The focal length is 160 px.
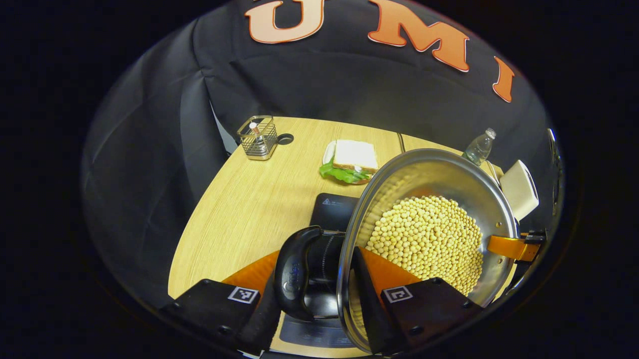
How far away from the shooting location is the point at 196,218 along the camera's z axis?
25.3cm

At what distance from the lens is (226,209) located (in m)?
0.273

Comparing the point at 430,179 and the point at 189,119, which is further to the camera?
the point at 189,119

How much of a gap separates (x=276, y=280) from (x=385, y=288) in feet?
0.228

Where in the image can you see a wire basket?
(257, 138)

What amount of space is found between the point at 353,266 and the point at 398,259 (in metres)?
0.074

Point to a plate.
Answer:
(328,153)

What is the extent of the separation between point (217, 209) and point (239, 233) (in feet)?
0.263

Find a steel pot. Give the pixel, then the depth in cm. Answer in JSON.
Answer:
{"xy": [430, 174], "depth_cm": 18.4}

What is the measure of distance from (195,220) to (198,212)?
0.022m

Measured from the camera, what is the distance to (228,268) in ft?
0.659

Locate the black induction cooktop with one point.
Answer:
(332,210)

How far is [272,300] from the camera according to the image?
0.203 ft

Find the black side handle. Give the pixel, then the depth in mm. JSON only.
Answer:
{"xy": [295, 275], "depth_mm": 90}

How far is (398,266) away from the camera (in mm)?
95

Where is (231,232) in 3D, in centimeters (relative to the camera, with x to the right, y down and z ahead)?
(-15.8, 10.8, 24.4)

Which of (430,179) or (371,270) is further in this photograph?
(430,179)

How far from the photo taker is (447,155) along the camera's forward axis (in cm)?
16.3

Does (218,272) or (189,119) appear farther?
(189,119)

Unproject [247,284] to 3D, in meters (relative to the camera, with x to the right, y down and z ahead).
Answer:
(-0.046, 0.076, 0.074)

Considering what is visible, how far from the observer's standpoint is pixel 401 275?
0.266 feet

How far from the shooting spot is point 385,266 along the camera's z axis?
0.097m
